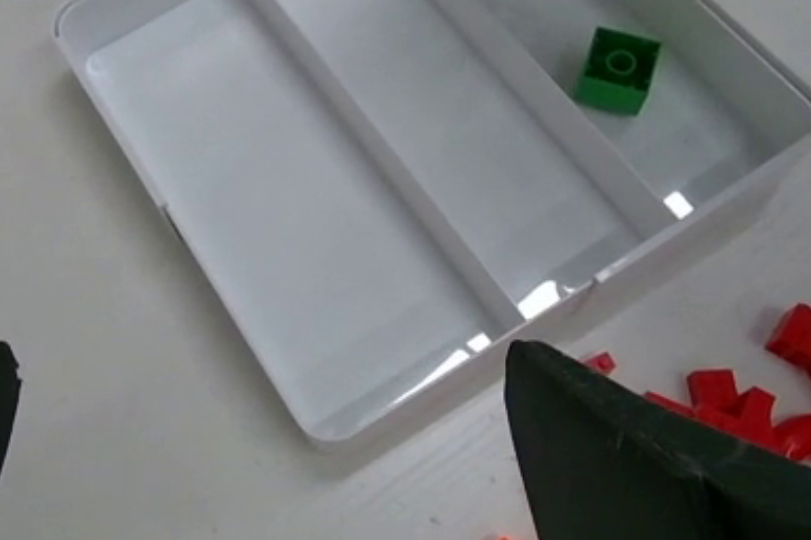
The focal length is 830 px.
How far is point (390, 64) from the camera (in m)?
0.429
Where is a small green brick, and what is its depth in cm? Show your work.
Position in the image: (620, 68)
Edges: (606, 111), (628, 34)
Size in pixels = sqrt((628 - 606)^2 + (111 - 34)^2) = 80 px
True size: about 3.9 cm
Distance from the camera = focal length * true size / size in pixels = 830 * 3.9 / 80 = 40.5 cm
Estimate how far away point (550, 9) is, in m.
0.431
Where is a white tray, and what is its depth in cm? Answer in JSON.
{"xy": [344, 114], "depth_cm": 41.7}
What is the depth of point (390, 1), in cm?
44.4
